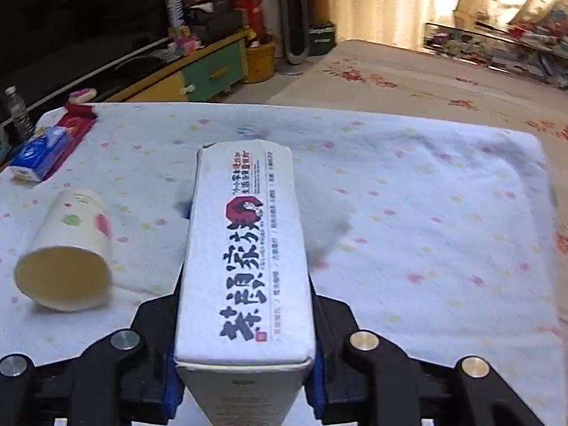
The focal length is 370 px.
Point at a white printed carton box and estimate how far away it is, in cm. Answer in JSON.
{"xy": [244, 333], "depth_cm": 7.4}
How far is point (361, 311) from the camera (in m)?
0.230
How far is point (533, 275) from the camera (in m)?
0.218
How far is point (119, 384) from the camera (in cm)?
6.6
